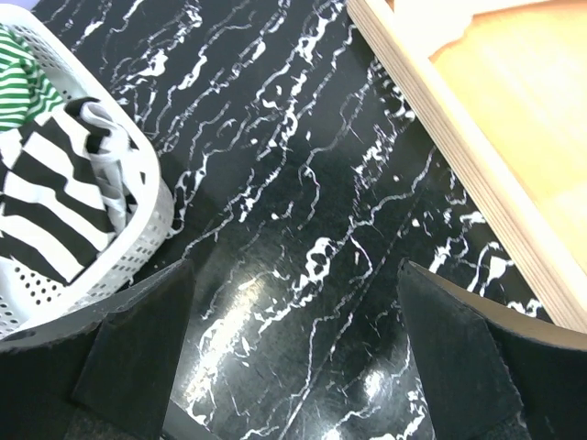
To slide the white perforated basket at pixel (33,300) to the horizontal centre of the photo, which way should it move, right or left? -> right
If a marble started at the white perforated basket at pixel (33,300) and rolled straight toward the left edge of the photo, would it cross the photo's centre line? -> no
